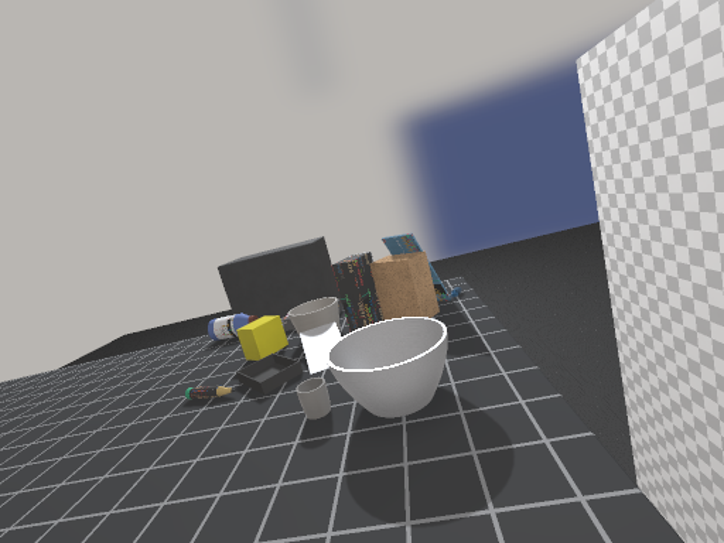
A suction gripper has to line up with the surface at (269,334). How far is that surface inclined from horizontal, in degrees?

90

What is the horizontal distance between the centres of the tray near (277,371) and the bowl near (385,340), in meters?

0.248

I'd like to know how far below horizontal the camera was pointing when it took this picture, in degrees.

10

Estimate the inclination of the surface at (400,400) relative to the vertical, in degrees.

27

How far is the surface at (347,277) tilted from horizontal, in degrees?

90

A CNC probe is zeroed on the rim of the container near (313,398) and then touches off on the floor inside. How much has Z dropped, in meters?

0.028

